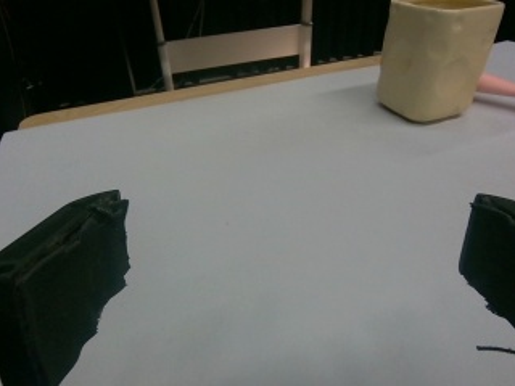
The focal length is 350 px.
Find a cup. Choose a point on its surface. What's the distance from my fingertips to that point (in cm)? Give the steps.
Where the fingertips would meet: pixel (290, 216), depth ≈ 11.4 cm
Cup: pixel (440, 55), depth ≈ 32.4 cm
Ahead = object depth - fingertip depth = 32.4 - 11.4 = 21.0 cm
Right of the fingertips ≈ 15.8 cm
Down from the fingertips ≈ -13.7 cm
Straight-line distance = √(ahead² + right² + down²) = √(21.0² + 15.8² + (-13.7)²) = 29.6 cm
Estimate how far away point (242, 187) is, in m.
0.291
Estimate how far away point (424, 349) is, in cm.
17.5
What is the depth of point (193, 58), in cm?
171.0
